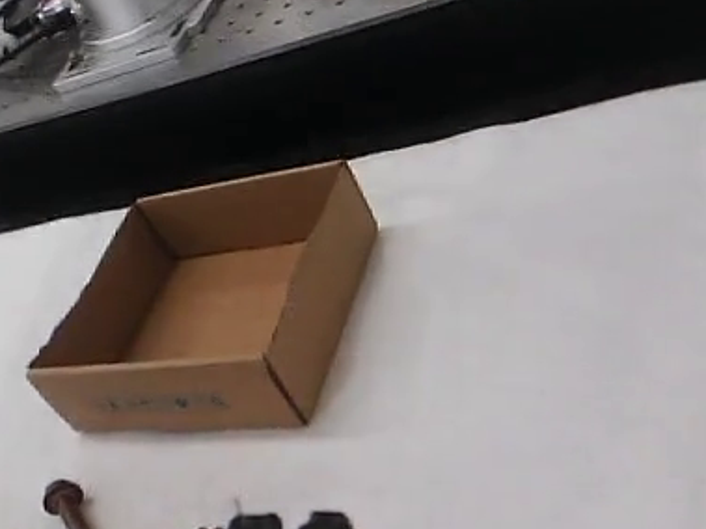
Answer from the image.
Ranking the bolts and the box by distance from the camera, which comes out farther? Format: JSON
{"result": "box"}
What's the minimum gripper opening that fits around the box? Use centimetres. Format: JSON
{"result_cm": 16.4}
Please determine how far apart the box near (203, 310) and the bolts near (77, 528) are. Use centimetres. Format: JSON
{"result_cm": 15.6}
